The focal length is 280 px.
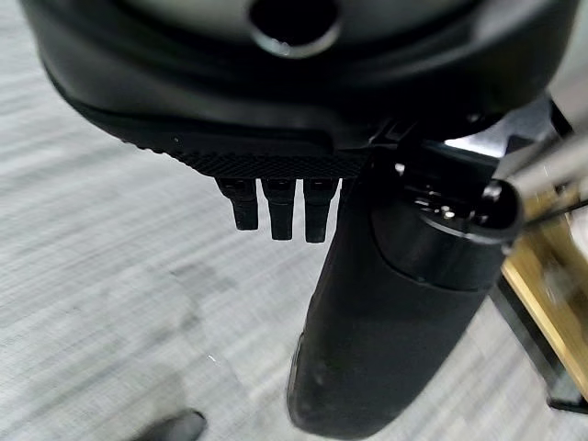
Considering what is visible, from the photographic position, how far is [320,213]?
0.15 m

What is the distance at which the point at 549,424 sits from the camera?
773 mm

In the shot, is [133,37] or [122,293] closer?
[133,37]

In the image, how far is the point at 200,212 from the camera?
1.974 ft

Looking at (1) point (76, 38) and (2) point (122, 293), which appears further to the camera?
(2) point (122, 293)

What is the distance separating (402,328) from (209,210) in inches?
23.28

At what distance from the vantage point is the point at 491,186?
0.06m

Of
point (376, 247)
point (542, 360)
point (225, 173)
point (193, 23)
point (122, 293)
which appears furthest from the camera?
point (542, 360)

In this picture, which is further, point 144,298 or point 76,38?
point 144,298

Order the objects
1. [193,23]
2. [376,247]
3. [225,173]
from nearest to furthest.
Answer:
[193,23], [376,247], [225,173]

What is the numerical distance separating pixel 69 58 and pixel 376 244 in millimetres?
68

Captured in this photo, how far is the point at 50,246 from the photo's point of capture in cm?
50.1

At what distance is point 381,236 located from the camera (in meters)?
0.06

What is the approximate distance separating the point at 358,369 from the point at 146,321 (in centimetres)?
54.5

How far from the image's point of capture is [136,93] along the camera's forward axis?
5.3cm

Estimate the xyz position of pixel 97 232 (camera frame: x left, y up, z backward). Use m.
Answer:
(0.398, -0.004, -0.531)

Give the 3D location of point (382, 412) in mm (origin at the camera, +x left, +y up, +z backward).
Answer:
(-26, -62, -96)

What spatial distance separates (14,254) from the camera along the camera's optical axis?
481mm

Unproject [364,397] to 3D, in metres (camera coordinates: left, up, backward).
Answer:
(-0.019, -0.056, -0.093)

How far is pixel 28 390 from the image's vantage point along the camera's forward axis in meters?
0.44

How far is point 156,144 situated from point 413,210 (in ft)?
0.20

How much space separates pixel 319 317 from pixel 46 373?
60.3 cm

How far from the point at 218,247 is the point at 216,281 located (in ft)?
0.24
